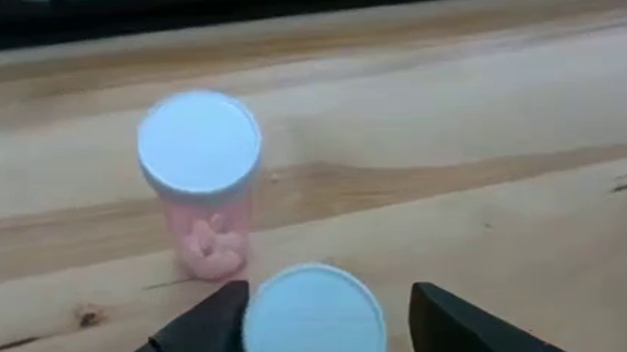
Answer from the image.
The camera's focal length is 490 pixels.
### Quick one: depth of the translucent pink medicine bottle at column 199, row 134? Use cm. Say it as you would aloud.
ten centimetres

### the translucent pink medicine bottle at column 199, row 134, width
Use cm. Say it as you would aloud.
two centimetres

